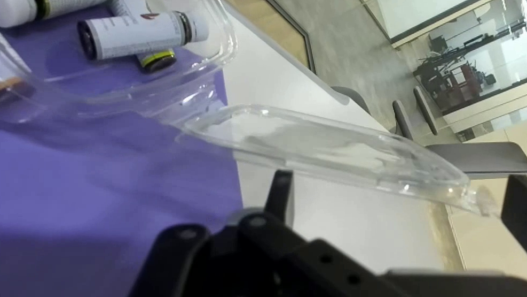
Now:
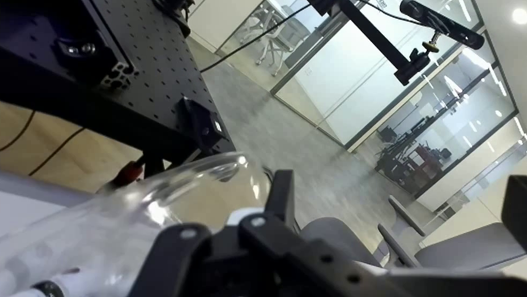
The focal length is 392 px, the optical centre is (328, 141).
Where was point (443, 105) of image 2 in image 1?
[507, 27]
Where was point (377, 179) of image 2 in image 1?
[411, 83]
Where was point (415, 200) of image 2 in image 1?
[442, 117]
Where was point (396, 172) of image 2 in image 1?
[433, 83]
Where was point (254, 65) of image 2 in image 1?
out of view
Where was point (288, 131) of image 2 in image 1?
[337, 4]
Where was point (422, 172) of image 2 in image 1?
[459, 91]
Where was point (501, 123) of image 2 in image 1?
out of view
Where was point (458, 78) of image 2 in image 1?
out of view
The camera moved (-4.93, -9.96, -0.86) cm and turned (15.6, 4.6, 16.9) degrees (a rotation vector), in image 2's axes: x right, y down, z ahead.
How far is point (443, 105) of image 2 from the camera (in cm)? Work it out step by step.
Match in image 1: (507, 27)
Lens distortion: small
With the camera's turn undone = (507, 27) rotated by (-15.6, -4.6, -16.9) degrees = (440, 99)
Shift in y = 99 - 105 = -6 px, too small to triangulate
Depth by eye ≈ 581.9 cm
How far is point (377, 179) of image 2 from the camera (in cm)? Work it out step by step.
Match in image 1: (411, 83)
Lens distortion: small
With the camera's turn undone = (411, 83) rotated by (-15.6, -4.6, -16.9) degrees = (374, 172)
Shift in y = 172 - 179 = -7 px, too small to triangulate
Depth by eye ≈ 572.4 cm
